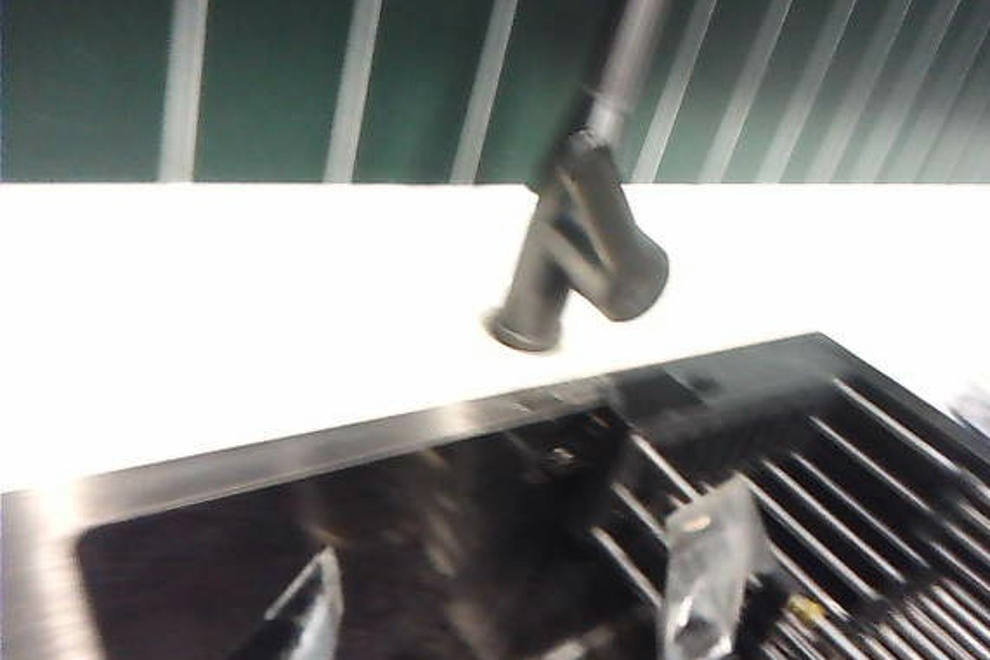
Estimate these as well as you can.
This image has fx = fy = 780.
[request] Is the gripper going to be short of the faucet near 618,264 even after moving 0.44 meters in the direction it points?
[reply] Nope
[request] Relative to my fingertips, how far to the side is the faucet near 618,264? (Unit: meters)
[reply] 0.028 meters right
